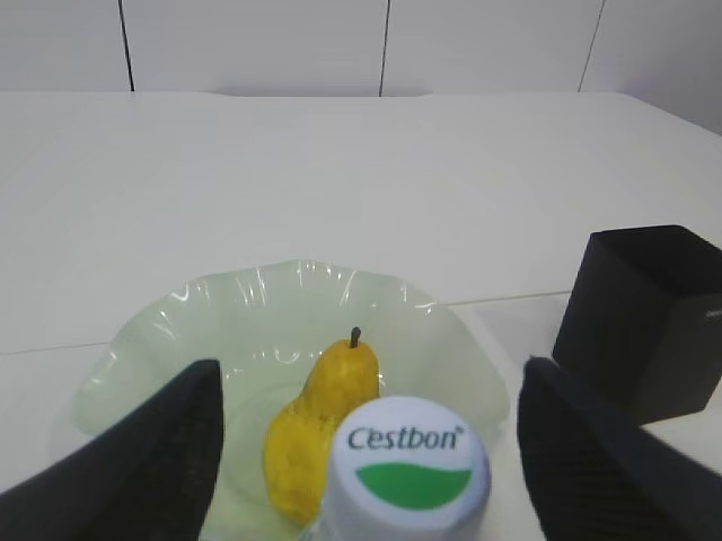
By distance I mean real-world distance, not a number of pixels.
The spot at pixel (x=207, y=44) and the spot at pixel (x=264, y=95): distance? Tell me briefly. Around 11.5 cm.
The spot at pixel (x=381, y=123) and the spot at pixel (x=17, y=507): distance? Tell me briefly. Around 80.5 cm.
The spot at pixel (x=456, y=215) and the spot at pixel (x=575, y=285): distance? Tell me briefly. Around 23.4 cm.
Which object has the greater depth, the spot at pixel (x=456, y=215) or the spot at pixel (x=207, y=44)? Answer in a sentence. The spot at pixel (x=207, y=44) sits farther back.
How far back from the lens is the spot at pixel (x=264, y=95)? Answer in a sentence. That's 92.1 cm.
